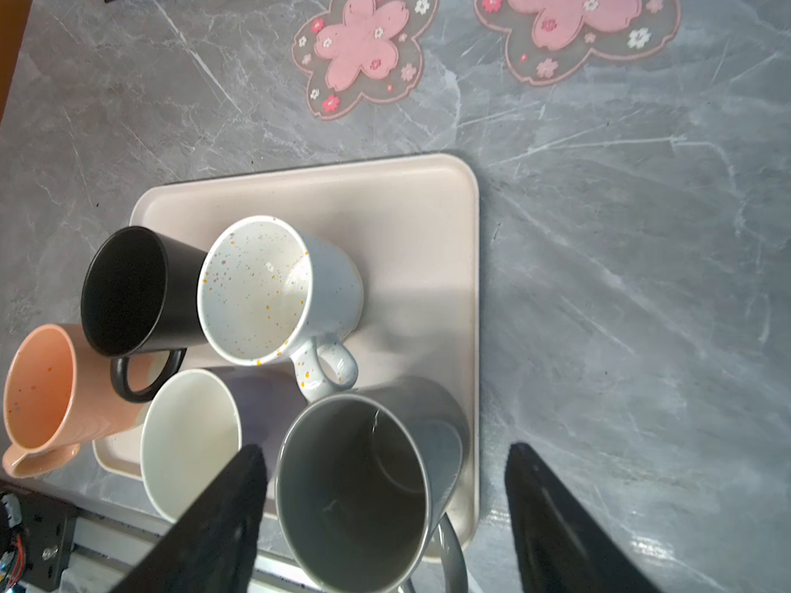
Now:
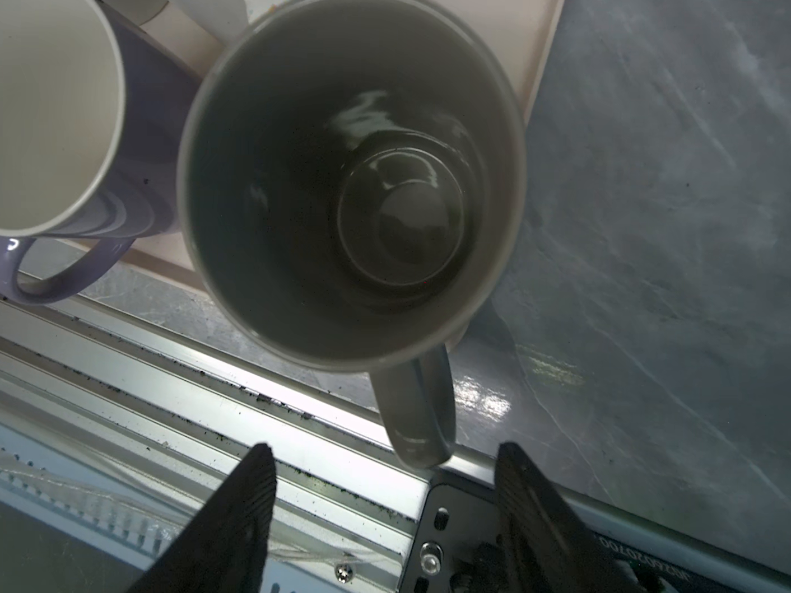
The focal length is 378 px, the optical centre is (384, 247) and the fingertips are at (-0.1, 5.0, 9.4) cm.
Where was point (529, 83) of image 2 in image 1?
[473, 328]
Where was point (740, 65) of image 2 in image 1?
[610, 283]
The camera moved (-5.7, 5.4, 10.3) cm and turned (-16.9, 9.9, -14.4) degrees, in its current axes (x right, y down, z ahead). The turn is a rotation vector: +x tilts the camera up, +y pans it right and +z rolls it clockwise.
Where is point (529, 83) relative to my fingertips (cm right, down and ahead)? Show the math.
Match in image 1: (473, 328)
Lens distortion: small, but non-square pixels can throw off triangulation
Depth by eye ~ 17.9 cm
Right of the camera ~ 6.9 cm
Down from the camera ~ -7.3 cm
From the fingertips = (right, down, depth) - fingertips = (6.9, -7.3, 17.9) - (-0.1, 5.0, 9.4) = (7.0, -12.3, 8.5) cm
Would closing now pinch that exact spot? no
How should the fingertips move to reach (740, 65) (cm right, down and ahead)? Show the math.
Match in image 1: (610, 283)
Lens distortion: small
With the camera's turn undone = (610, 283) rotated by (16.9, -9.9, 14.4) degrees = (528, 216)
Parallax in x = 528 - 740 = -212 px
Pixels from centre = 528 - 384 = 144 px
Depth = (focal length * move right - pixels from centre * move ahead) / parallax = (378 * (-5.7) - 144 * 10.3) / (-212) = (-2154.6 - 1483.2) / (-212) = -3637.8 / (-212) = 17.2 cm
Right of the camera ~ 16.3 cm
Down from the camera ~ -7.7 cm
From the fingertips = (right, down, depth) - fingertips = (16.3, -7.7, 17.2) - (-0.1, 5.0, 9.4) = (16.4, -12.7, 7.8) cm
Would closing now pinch that exact spot? no
